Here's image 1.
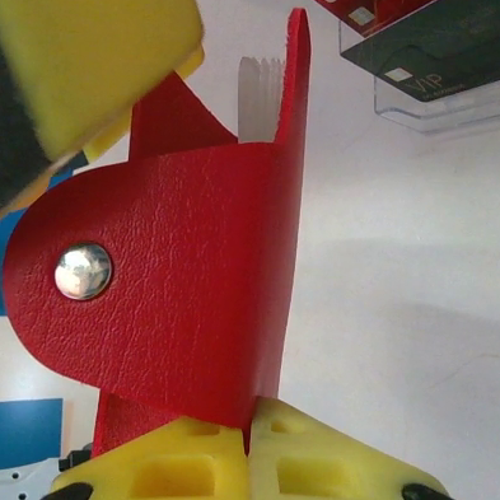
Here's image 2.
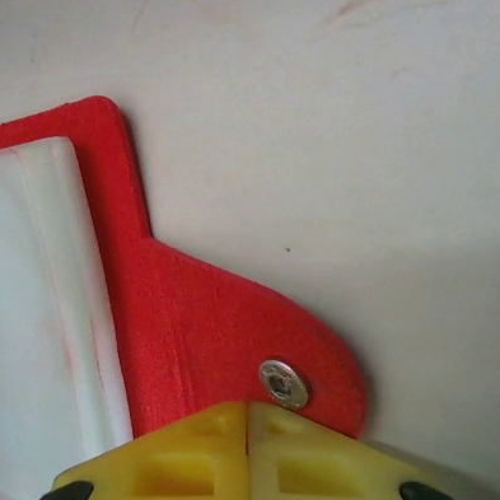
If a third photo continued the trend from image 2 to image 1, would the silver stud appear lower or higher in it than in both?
higher
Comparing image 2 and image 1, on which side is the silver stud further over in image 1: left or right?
left
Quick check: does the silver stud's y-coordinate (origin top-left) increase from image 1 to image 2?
yes
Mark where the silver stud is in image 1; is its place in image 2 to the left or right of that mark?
right
